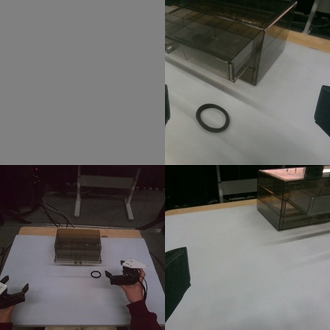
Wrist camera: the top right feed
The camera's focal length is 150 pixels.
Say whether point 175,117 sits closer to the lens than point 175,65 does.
Yes
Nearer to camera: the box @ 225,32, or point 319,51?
box @ 225,32
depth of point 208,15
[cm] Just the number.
22.2
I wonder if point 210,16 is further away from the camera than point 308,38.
No
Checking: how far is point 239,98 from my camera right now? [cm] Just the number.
24.9
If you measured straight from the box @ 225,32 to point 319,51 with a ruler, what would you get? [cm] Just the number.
22.9
